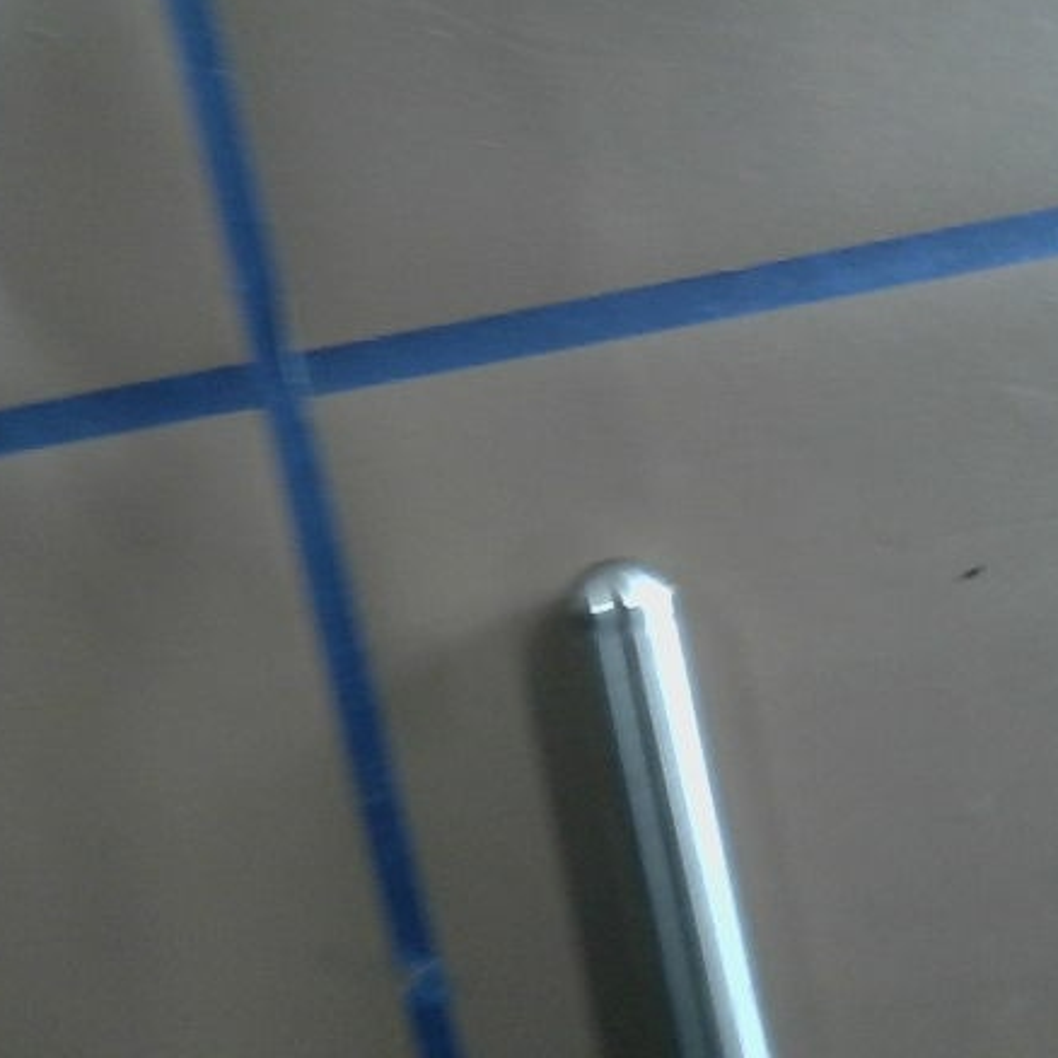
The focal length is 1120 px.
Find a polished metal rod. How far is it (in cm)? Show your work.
Pixel: (624, 605)
Edges: (632, 823), (717, 803)
Size in pixels = sqrt((717 - 632)**2 + (823 - 803)**2) = 87 px
True size ~ 1.9 cm
Depth = focal length * true size / size in pixels = 1120 * 1.9 / 87 = 24.5 cm
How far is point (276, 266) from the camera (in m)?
0.24
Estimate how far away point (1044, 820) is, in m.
0.24
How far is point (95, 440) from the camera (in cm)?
24.1
